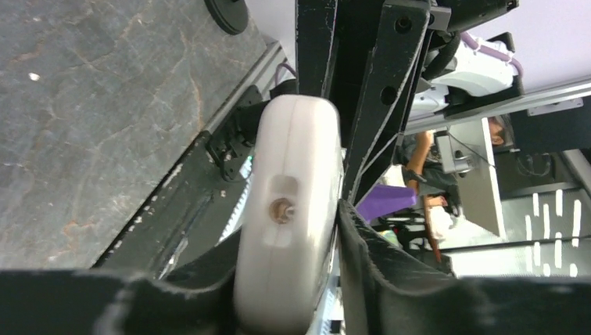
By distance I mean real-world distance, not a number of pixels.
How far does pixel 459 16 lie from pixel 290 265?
0.219m

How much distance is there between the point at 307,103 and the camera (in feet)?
0.270

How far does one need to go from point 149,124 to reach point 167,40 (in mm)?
129

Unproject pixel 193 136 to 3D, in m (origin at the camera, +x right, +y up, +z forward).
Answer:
(-0.137, 0.042, 0.460)

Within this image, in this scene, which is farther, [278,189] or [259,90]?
[259,90]

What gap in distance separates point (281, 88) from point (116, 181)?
0.250 metres

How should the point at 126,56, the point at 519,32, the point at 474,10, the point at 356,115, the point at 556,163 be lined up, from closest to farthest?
the point at 356,115 → the point at 474,10 → the point at 126,56 → the point at 519,32 → the point at 556,163

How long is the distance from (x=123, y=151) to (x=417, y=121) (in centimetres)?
59.5

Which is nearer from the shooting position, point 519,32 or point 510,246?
point 519,32

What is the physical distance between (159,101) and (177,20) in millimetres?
139

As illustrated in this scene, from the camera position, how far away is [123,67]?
37.8cm

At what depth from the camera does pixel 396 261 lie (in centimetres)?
8.1

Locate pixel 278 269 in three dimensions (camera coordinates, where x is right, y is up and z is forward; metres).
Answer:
(-0.004, -0.022, 0.073)

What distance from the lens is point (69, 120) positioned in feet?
1.032

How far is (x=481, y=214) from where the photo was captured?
3.189 feet

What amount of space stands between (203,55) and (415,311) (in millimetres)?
531

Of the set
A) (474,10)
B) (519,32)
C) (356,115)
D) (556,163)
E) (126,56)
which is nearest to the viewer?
(356,115)

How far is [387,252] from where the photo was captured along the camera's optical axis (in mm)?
87

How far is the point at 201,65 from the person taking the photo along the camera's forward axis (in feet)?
1.652

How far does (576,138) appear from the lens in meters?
0.831

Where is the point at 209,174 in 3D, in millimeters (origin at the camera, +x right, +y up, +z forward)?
(-119, -9, 471)

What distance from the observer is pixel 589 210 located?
11.774 feet

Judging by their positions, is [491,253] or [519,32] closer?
[519,32]
